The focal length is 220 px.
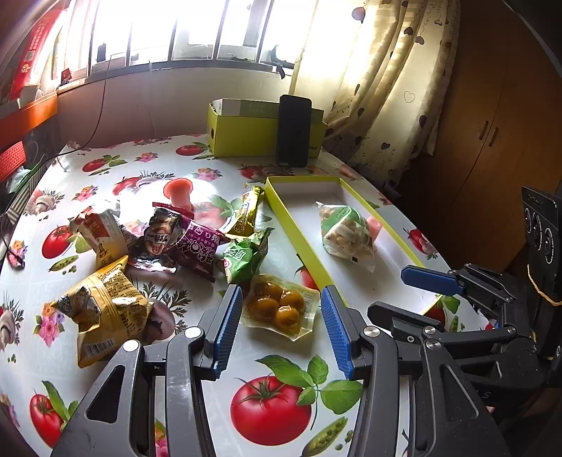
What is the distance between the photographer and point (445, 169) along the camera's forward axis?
73.8cm

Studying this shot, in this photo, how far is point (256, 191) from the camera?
32.4cm

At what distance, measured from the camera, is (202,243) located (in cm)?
21.3

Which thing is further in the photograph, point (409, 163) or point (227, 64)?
point (409, 163)

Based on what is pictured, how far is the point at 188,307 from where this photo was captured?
0.19m

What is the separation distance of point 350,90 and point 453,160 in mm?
561

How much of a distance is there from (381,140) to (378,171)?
0.16m

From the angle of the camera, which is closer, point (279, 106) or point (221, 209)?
point (221, 209)

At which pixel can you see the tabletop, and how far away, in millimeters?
(217, 393), 139 millimeters

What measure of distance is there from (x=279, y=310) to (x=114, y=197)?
31.6 cm

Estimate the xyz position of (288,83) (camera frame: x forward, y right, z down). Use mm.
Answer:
(595, 30, -512)

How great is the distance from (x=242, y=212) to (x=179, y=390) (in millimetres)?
242

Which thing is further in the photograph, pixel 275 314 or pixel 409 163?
pixel 409 163

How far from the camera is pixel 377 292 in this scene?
0.812 feet

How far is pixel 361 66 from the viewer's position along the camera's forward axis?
0.53m

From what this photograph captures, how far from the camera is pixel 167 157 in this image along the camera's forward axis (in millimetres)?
406

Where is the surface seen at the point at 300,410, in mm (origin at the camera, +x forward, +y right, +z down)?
(140, 19, 150)

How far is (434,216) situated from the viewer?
2.719 feet
